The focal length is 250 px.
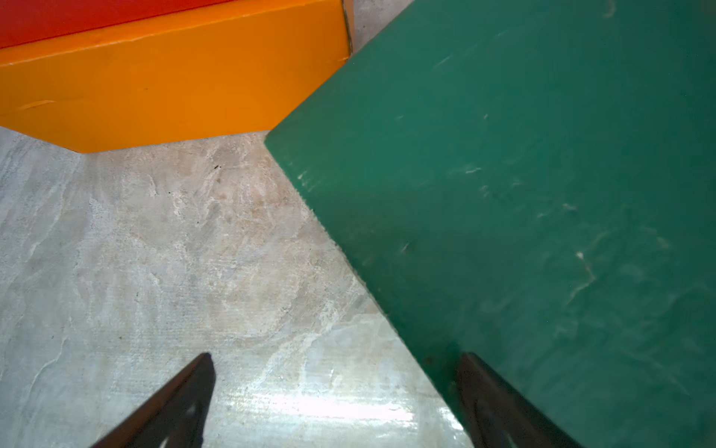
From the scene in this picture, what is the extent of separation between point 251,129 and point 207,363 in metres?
0.22

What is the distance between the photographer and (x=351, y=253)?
11.5cm

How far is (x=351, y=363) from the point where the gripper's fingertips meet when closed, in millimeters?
137

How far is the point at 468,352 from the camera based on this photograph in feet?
0.30

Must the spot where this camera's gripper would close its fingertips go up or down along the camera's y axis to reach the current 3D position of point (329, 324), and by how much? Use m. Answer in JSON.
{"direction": "down", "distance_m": 0.033}

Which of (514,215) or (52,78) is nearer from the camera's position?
(514,215)

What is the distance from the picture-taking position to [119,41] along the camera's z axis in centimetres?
14.8

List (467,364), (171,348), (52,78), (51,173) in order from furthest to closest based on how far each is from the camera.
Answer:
(51,173) > (171,348) > (52,78) > (467,364)

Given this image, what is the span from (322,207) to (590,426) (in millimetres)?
128

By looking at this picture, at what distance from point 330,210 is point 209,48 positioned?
0.413 ft

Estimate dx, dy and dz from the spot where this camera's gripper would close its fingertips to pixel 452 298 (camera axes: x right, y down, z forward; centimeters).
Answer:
(4.6, -2.2, 1.0)

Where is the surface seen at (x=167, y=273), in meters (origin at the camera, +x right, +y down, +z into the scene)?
(-0.180, 0.047, 0.259)

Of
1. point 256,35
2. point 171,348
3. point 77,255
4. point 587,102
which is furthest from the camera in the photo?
point 77,255

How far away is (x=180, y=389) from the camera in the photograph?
75 millimetres

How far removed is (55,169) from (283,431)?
1.255 ft

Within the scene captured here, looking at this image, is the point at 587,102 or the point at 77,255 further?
the point at 77,255

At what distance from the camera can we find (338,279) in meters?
0.23

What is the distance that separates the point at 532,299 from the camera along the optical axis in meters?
0.10

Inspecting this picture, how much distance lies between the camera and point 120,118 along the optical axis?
223 mm

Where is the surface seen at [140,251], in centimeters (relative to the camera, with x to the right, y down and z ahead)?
(-21.5, 2.7, 26.8)

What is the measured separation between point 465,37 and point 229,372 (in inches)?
11.56

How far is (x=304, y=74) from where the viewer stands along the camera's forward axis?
178 mm

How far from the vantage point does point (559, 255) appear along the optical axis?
10.2 centimetres

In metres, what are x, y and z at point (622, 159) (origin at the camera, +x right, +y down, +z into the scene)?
(0.117, -0.025, 0.104)

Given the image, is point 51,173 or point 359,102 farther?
point 51,173

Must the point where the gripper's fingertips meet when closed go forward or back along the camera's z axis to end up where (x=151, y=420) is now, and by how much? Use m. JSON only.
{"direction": "back", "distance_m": 0.031}

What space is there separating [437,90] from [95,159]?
375mm
